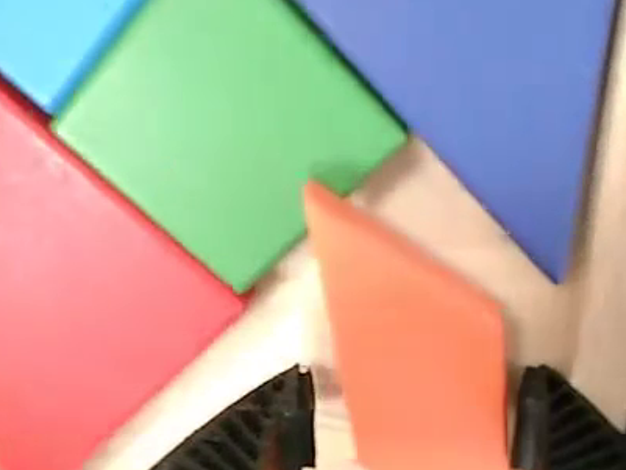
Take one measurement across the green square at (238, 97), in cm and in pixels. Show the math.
Actual size ≈ 3.7 cm
Endpoints: (129, 199), (311, 30)
Size in pixels = √((311 - 129)² + (199 - 30)²) = 248 px
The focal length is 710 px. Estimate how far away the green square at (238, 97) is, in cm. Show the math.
Distance = focal length · actual size / size in pixels = 710 · 3.7 / 248 = 10.6 cm
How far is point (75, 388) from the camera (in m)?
0.124
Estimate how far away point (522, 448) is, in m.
0.118
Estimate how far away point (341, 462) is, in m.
0.137
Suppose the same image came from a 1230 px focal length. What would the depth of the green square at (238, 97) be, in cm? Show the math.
Distance = focal length · actual size / size in pixels = 1230 · 3.7 / 248 = 18.4 cm
